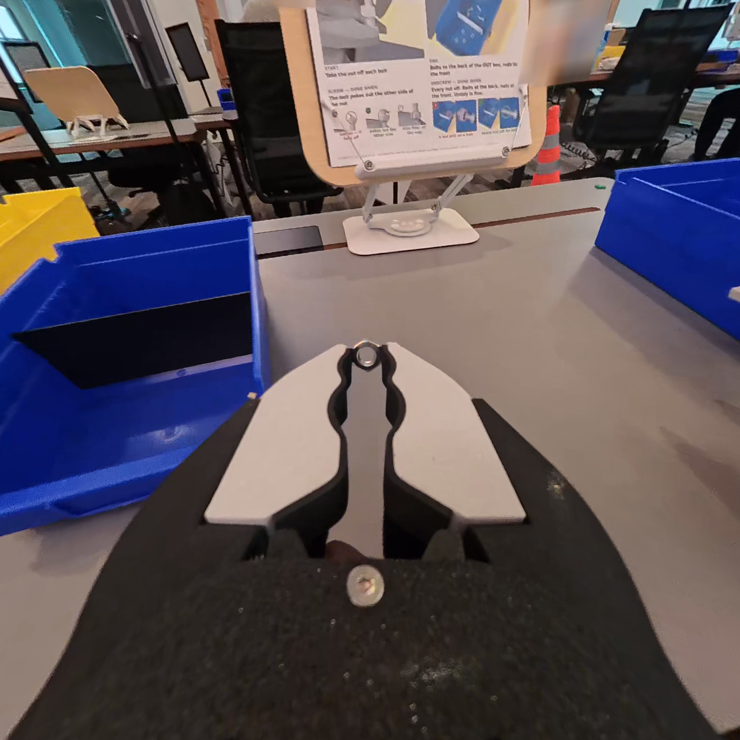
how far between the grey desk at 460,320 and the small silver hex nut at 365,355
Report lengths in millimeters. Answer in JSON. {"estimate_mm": 268}
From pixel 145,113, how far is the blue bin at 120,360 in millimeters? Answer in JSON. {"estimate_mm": 2932}
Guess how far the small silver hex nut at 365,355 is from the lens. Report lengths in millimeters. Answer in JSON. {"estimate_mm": 142}
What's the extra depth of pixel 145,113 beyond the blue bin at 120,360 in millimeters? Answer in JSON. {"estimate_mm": 1889}
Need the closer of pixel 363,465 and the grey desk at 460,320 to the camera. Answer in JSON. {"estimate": "pixel 363,465"}
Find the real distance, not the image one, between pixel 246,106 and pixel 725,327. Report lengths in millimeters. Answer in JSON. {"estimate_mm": 1810}
